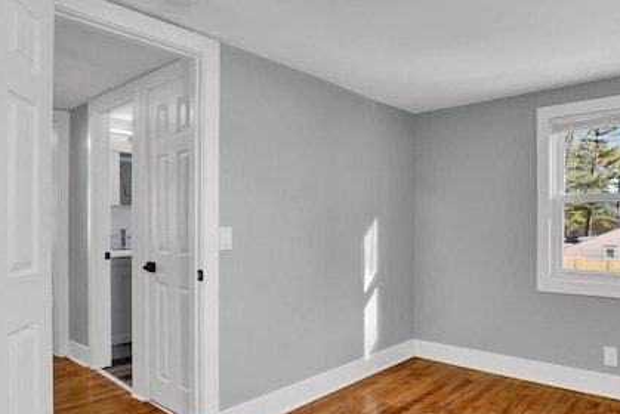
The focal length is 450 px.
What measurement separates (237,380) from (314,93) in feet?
6.69

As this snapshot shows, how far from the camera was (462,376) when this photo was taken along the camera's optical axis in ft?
11.8

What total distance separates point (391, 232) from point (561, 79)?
1790 mm

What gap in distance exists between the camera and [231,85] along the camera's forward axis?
2.86m

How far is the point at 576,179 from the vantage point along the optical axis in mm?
3376

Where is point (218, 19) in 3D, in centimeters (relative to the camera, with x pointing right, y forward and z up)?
(-47, 252, 97)

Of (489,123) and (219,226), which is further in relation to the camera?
(489,123)

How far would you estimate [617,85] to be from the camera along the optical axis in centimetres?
313

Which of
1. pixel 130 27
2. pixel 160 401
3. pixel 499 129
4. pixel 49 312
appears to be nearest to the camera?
pixel 49 312

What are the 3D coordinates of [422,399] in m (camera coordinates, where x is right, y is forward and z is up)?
(0.82, 3.13, -1.40)

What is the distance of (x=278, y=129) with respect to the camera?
3111 mm

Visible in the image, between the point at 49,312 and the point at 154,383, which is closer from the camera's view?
the point at 49,312

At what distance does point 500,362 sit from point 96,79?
3840 millimetres

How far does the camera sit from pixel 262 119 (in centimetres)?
302

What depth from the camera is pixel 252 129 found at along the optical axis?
9.69 ft

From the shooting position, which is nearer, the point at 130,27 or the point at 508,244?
the point at 130,27

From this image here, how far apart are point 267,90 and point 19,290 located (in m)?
1.85

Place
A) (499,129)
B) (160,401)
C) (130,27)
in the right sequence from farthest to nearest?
(499,129), (160,401), (130,27)

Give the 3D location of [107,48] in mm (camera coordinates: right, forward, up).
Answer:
(-1202, 2949, 941)

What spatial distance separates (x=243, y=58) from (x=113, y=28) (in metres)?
0.77

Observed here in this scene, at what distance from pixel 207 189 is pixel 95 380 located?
214 centimetres

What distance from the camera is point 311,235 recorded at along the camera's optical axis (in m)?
3.30

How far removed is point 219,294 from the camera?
2.72 metres
